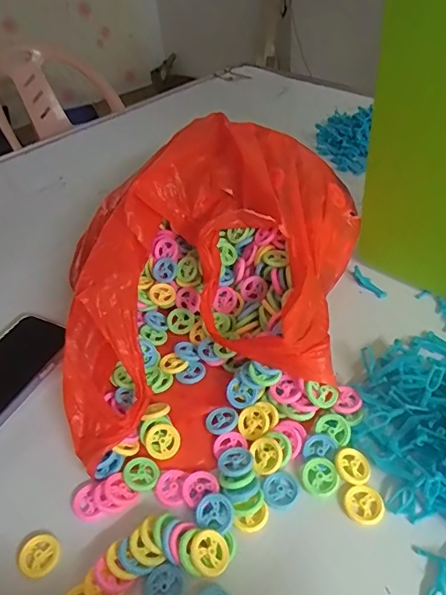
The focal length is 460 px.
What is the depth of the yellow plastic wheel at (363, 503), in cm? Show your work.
Endpoints: (342, 505), (384, 505)
Real size ≈ 3.2 cm
Size in the image = 384 - 342 = 42 px
Depth = focal length * real size / size in the image = 460 * 3.2 / 42 = 35.0 cm
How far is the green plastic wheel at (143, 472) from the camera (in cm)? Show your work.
Endpoints: (122, 474), (160, 474)
Real size ≈ 3.1 cm
Size in the image = 160 - 122 = 38 px
Depth = focal length * real size / size in the image = 460 * 3.1 / 38 = 37.5 cm
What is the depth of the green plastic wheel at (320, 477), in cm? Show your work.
Endpoints: (320, 457), (320, 497)
Real size ≈ 3.2 cm
Size in the image = 497 - 457 = 40 px
Depth = focal length * real size / size in the image = 460 * 3.2 / 40 = 36.8 cm
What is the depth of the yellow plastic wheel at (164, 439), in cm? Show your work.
Endpoints: (162, 423), (162, 460)
Real size ≈ 3.3 cm
Size in the image = 460 - 423 = 37 px
Depth = focal length * real size / size in the image = 460 * 3.3 / 37 = 41.0 cm
